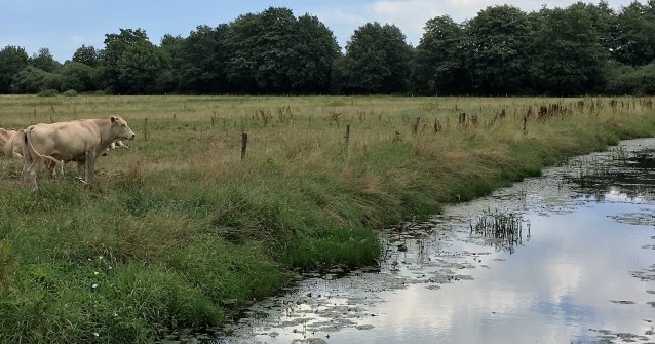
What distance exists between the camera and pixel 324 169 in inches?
631

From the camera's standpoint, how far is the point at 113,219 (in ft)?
34.3

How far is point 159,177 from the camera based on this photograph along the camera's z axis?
1371 cm

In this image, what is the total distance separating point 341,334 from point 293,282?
2433 mm

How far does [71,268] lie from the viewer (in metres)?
8.88

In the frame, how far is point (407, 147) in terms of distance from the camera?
20.2 meters

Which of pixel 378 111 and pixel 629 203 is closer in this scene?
pixel 629 203

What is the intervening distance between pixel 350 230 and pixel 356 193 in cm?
230

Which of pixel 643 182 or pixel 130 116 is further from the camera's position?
pixel 130 116

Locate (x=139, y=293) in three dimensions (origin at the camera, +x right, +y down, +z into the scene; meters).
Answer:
(-2.17, 1.40, 8.52)

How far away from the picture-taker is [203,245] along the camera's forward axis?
10502 mm

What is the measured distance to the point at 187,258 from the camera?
9.84 metres

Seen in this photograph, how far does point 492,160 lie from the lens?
72.9 feet

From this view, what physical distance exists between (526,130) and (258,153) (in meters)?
13.7

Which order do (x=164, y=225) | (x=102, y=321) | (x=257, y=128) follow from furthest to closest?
(x=257, y=128), (x=164, y=225), (x=102, y=321)

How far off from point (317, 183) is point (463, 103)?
44448mm

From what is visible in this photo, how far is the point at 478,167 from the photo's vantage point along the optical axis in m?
21.0

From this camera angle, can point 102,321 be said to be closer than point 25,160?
Yes

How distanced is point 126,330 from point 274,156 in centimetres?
932

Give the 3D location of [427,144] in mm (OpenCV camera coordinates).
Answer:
(2644, -762, 20767)

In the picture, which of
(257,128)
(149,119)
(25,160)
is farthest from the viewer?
(149,119)

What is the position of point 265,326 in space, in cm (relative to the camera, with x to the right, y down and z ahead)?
(-75, 183, 902)

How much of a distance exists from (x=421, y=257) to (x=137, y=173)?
511 cm
